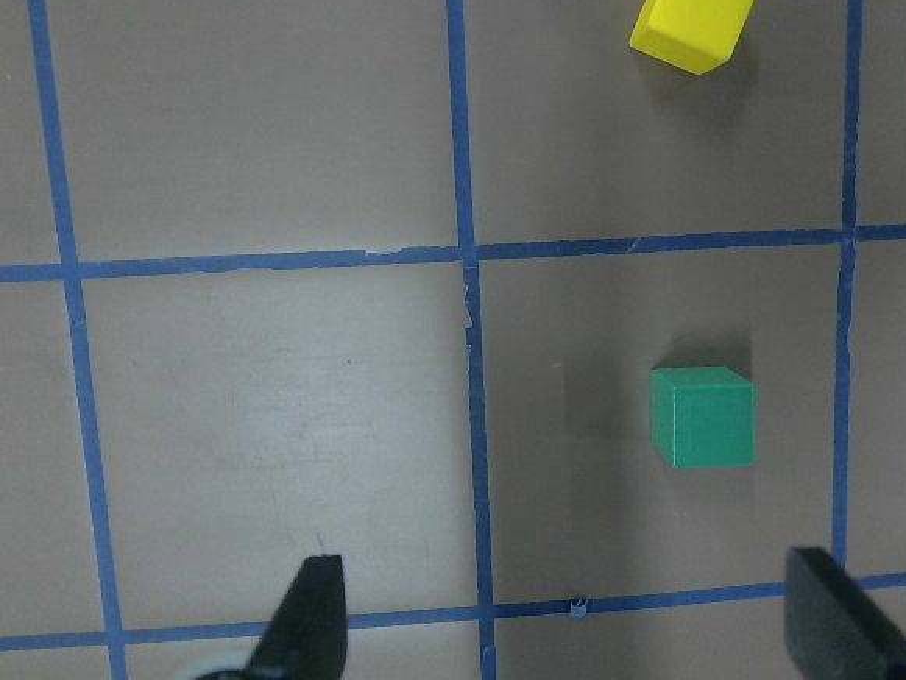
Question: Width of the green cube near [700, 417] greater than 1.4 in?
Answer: Yes

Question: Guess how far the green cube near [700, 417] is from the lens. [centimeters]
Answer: 41.6 cm

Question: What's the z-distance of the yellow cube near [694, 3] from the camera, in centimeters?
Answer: 38.5 cm

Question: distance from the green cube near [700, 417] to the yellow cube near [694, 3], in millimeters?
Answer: 227 mm

